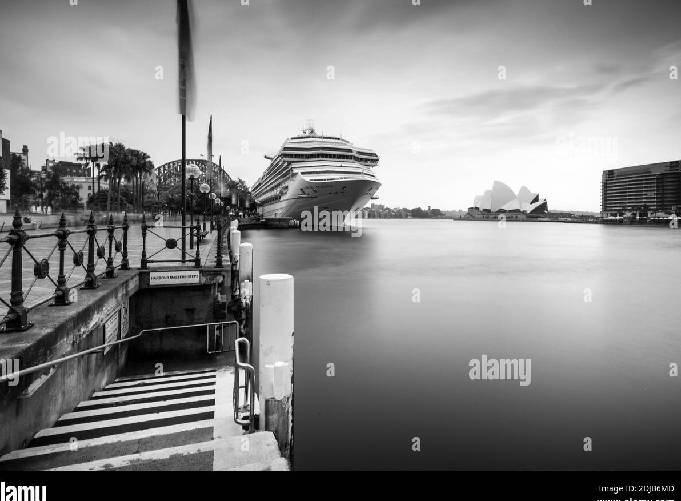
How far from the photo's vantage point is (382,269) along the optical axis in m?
30.9

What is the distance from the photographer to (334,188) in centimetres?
5488

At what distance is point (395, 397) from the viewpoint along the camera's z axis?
8545 millimetres

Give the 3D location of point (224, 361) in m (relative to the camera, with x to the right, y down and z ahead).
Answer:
(-3.20, 3.06, 10.33)

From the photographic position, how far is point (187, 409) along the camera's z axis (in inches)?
215

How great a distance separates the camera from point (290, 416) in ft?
14.1

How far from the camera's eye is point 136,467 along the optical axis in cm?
284

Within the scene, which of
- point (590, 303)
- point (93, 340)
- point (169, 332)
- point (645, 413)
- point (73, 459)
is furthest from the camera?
point (590, 303)

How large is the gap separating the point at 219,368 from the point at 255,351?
2.48 m

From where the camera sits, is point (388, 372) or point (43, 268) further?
point (388, 372)

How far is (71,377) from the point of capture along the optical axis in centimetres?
528

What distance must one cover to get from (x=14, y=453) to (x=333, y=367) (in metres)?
7.48

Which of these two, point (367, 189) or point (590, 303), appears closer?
point (590, 303)

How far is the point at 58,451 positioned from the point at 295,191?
57.5m

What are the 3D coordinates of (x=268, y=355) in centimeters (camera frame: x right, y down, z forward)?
(-75, 109, 391)

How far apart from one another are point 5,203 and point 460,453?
62.4 metres

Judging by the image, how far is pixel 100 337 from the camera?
6.42 metres

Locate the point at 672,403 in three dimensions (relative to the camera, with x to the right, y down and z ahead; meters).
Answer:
(7.45, 3.42, 8.69)

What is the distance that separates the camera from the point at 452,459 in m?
6.58

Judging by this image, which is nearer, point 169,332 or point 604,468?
point 604,468

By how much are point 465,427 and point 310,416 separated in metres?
3.11

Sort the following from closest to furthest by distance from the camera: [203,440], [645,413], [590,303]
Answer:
[203,440] < [645,413] < [590,303]

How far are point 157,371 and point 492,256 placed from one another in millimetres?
41547
